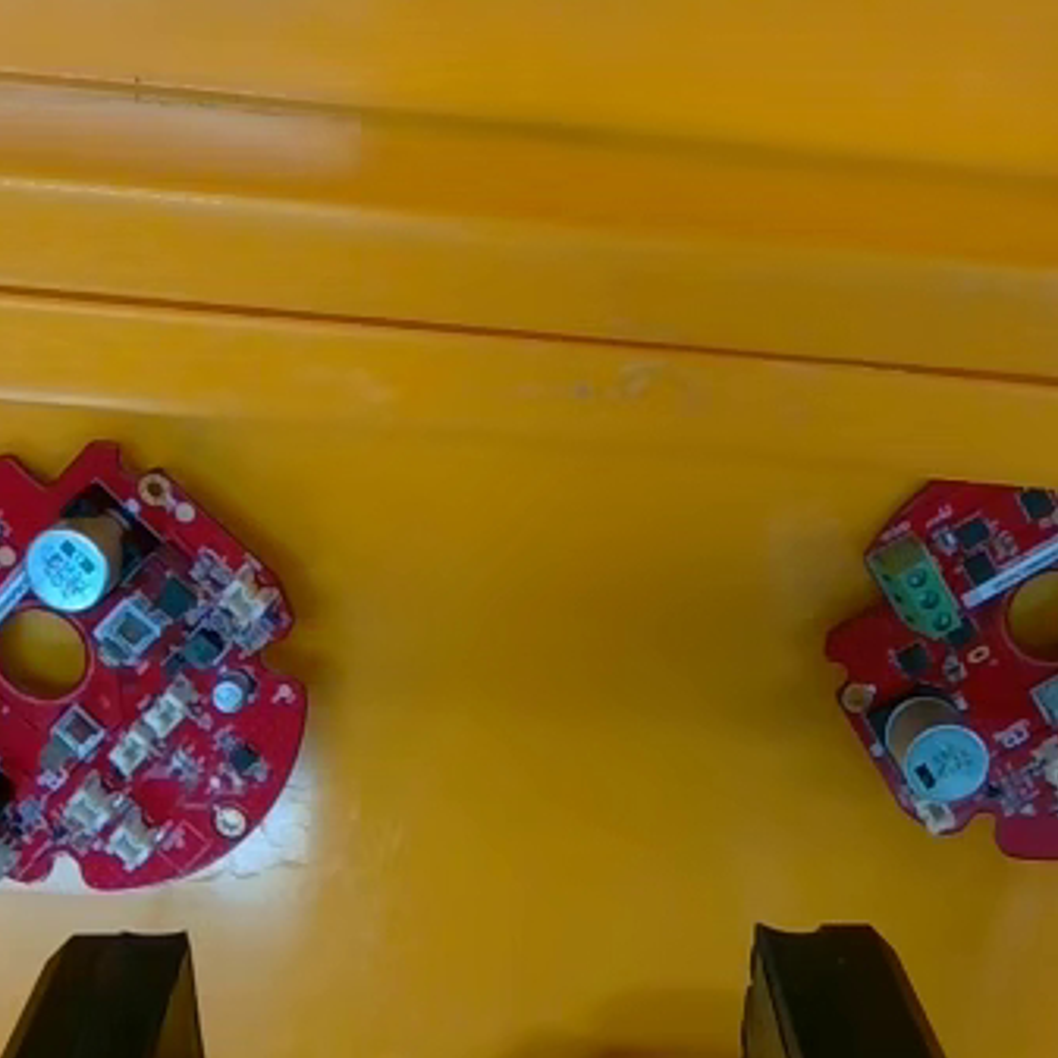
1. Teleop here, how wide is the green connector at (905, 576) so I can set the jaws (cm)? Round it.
1 cm
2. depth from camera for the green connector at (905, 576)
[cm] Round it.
24 cm
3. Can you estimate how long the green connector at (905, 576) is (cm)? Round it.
2 cm
